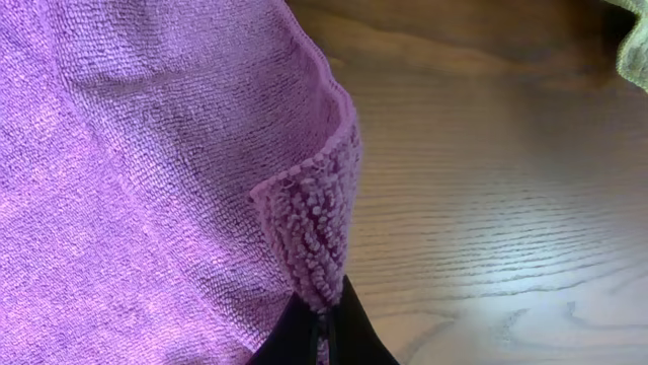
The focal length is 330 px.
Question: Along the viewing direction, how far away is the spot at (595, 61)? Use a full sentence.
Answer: The photo places the spot at (595, 61) at a depth of 0.227 m.

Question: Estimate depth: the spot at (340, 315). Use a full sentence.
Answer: The spot at (340, 315) has a depth from the camera of 0.068 m.

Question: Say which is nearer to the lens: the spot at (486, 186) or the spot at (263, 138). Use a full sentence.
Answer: Of the two, the spot at (486, 186) and the spot at (263, 138), the one nearest the camera is the spot at (263, 138).

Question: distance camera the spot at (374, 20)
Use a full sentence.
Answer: Seen from the camera, the spot at (374, 20) lies at a depth of 0.176 m.

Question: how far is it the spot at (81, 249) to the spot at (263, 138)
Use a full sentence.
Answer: A straight line from the spot at (81, 249) to the spot at (263, 138) would be 0.108 m long.

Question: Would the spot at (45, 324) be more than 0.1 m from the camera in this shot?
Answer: Yes.

